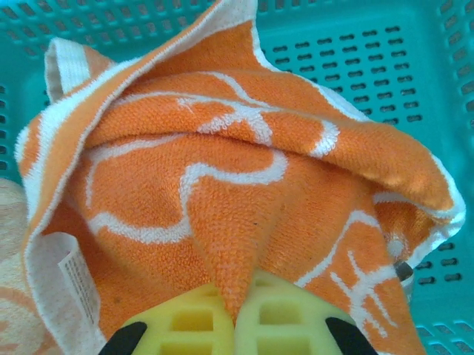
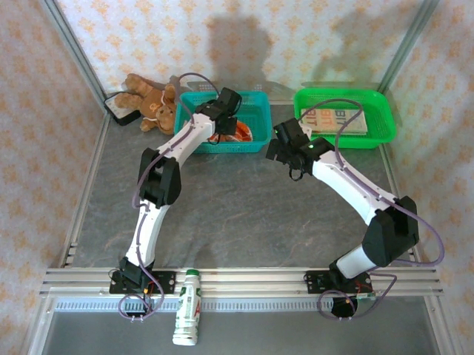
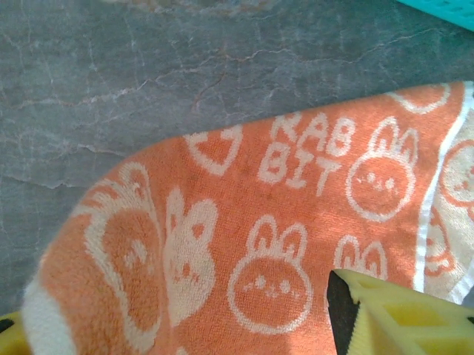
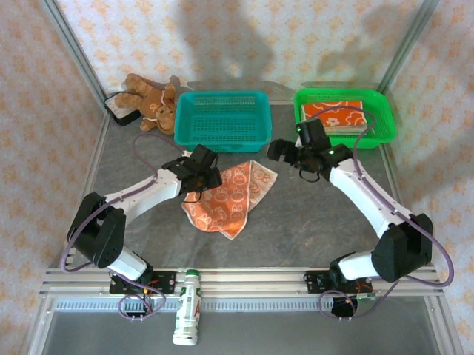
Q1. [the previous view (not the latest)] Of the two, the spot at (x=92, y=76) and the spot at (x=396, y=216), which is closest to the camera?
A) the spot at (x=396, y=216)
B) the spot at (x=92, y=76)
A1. B

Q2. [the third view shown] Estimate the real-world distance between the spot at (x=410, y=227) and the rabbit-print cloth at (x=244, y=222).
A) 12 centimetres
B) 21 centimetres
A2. A

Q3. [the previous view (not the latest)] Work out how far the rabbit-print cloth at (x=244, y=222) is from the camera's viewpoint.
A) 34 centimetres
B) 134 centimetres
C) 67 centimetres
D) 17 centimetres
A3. D

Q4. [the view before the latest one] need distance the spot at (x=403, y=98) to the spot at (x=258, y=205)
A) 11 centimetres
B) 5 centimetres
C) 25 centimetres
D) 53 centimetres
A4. A

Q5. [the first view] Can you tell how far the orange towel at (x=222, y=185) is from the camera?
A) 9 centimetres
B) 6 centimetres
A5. A

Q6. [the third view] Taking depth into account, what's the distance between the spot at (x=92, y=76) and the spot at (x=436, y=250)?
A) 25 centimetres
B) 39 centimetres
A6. A

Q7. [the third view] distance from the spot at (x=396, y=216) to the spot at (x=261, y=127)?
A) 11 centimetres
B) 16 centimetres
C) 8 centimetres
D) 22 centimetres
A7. A

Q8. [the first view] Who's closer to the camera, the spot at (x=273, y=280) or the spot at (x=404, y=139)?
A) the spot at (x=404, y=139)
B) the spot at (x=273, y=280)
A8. B

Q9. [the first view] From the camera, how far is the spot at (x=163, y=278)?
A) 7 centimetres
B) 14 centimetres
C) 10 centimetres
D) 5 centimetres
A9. C

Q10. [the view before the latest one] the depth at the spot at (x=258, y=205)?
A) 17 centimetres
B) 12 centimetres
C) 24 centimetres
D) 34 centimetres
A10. A

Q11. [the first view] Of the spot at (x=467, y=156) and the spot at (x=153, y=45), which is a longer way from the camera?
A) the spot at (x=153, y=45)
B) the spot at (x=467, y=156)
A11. A

